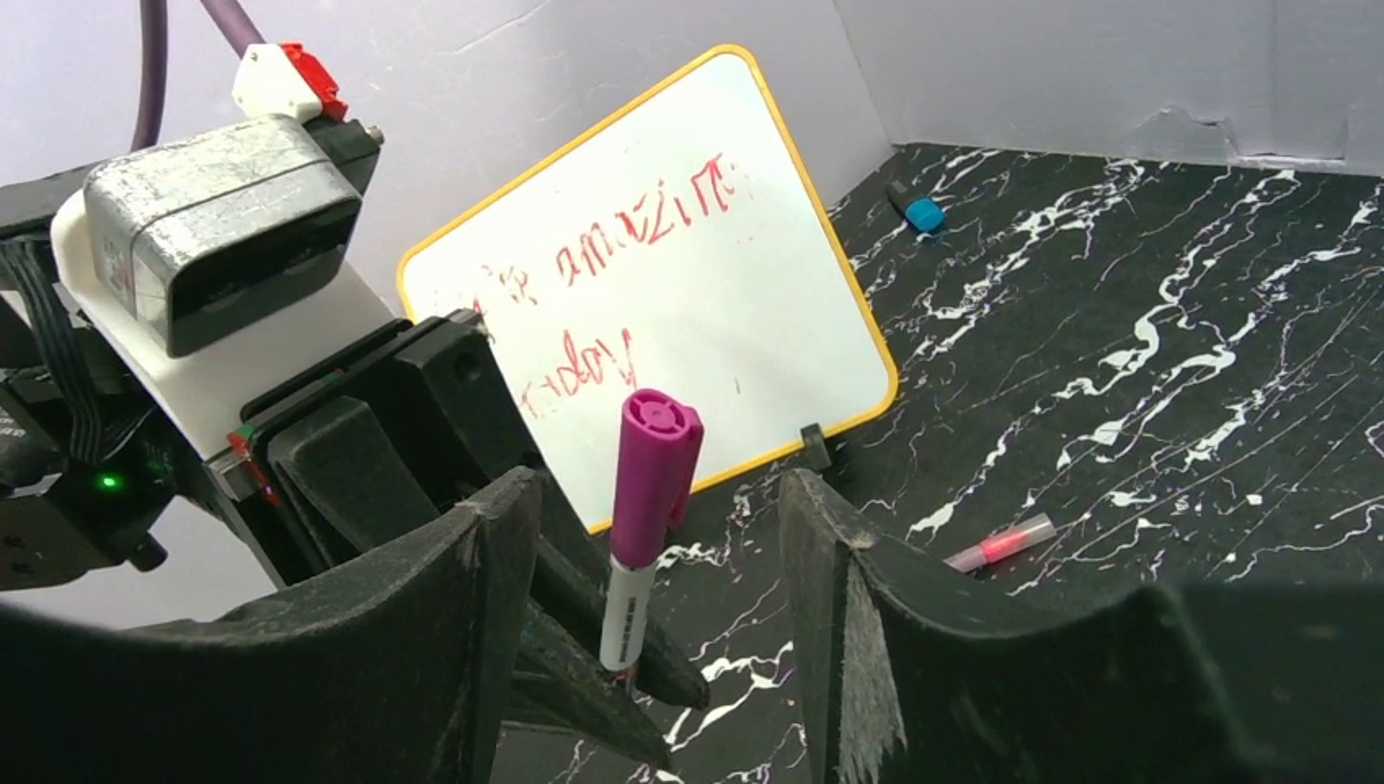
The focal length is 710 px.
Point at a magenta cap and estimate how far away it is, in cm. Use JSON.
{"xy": [660, 423], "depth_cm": 11.9}
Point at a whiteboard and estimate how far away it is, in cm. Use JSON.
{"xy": [647, 265], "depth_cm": 51.6}
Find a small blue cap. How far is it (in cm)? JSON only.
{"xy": [924, 216], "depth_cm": 64.9}
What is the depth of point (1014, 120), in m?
0.66
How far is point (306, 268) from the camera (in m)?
0.16
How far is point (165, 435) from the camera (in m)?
0.22
